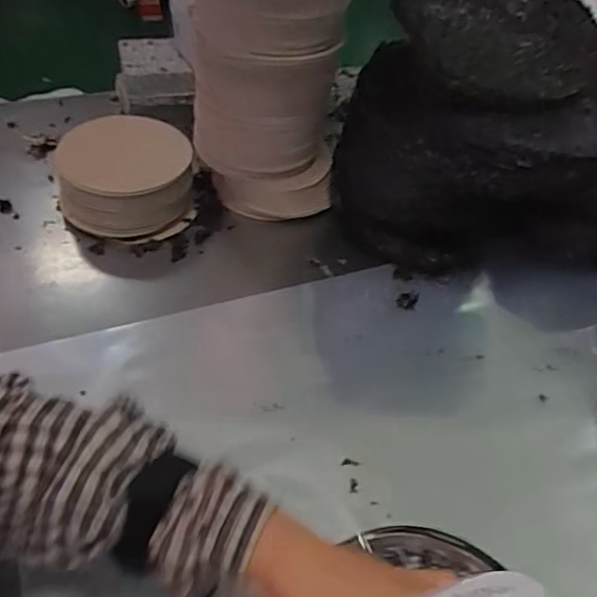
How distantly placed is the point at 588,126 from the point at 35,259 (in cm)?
59.3

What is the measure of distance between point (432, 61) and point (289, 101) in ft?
0.534

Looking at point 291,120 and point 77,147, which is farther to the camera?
point 77,147

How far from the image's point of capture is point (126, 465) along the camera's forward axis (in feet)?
1.049

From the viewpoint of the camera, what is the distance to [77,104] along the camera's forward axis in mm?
831

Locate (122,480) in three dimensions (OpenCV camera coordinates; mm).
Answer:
(-100, 103, 315)

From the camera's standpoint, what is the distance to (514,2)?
552 mm

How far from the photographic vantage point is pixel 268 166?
65.7 centimetres

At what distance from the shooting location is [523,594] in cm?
31.7

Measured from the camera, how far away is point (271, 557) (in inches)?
12.01

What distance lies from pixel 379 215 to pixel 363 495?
314mm

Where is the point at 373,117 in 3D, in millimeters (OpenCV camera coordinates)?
(83, -198, 608)

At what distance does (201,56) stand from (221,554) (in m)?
0.470

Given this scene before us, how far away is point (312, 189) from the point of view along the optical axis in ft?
2.291

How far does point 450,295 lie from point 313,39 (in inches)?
12.58

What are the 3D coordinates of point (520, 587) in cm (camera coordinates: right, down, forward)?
(12.4, 16.1, 30.9)

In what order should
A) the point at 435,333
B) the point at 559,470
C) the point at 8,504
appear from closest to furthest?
the point at 8,504
the point at 559,470
the point at 435,333

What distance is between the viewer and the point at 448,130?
52.2cm

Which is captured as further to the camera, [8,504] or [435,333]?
[435,333]

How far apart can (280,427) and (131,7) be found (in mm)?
2233

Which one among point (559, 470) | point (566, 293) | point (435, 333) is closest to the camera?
point (559, 470)

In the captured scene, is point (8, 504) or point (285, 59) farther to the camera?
point (285, 59)

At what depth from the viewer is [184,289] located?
25.28 inches
